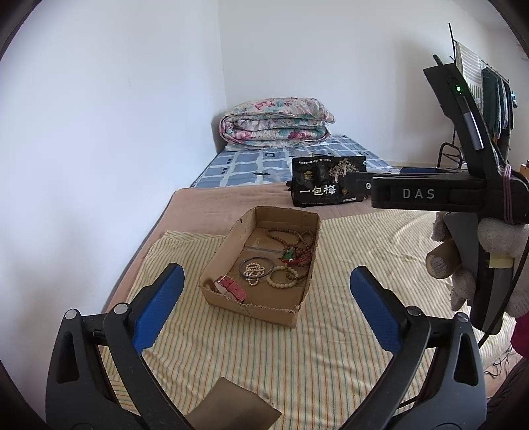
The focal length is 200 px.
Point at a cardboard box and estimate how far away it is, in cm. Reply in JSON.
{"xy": [247, 239], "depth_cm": 47.2}
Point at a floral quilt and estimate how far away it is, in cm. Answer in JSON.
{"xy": [287, 121], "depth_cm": 120.9}
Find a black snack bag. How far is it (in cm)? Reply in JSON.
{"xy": [324, 179], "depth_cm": 57.6}
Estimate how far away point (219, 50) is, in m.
1.259
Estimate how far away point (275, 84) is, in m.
1.482
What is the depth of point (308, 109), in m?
1.140
